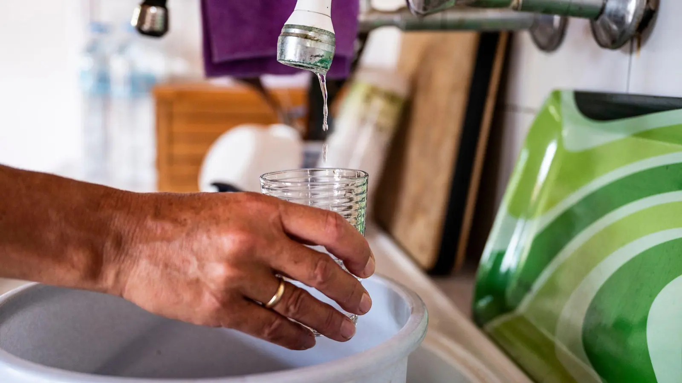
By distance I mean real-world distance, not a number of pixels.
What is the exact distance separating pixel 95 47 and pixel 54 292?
7.90ft

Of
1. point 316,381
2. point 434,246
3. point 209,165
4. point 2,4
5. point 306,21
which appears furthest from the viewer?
point 2,4

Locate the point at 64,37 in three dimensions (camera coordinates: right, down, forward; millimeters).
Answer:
(-1312, -730, 2531)

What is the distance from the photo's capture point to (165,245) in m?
0.29

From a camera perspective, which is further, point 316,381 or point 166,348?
point 166,348

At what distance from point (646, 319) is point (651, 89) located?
0.68 feet

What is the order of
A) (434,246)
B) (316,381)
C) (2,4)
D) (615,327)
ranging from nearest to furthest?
1. (316,381)
2. (615,327)
3. (434,246)
4. (2,4)

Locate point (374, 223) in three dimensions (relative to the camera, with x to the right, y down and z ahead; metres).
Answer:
(0.07, 0.06, 1.06)

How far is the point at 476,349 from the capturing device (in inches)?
19.9

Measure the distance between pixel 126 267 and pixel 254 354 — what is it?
20cm

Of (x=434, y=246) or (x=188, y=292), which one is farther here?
(x=434, y=246)

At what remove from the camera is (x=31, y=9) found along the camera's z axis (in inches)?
97.1

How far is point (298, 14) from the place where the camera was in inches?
12.8

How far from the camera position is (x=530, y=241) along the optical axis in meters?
0.53

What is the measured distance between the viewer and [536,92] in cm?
67

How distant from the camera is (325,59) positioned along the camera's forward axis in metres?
0.33

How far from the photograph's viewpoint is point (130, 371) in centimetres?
44

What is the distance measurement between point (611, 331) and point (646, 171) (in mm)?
127

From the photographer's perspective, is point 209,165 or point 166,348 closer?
point 166,348

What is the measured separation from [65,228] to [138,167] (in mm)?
2410

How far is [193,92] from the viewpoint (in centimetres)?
153

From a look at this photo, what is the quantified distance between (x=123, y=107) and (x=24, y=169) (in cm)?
238

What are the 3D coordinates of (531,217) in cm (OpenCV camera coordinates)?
(19, 3, 54)
